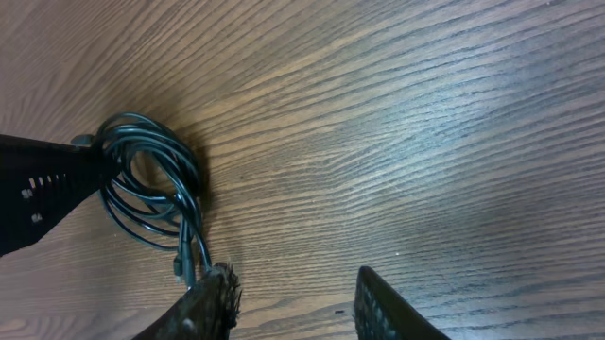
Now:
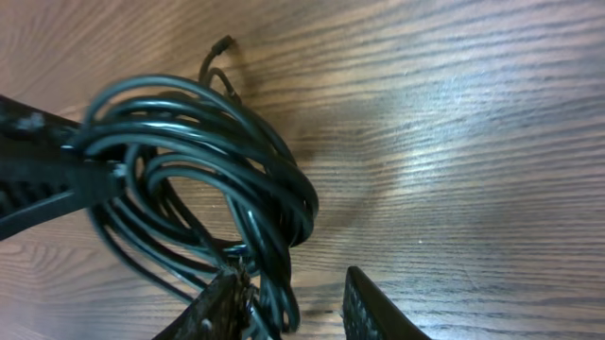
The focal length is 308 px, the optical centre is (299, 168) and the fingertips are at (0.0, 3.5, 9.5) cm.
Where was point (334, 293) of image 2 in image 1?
[328, 316]
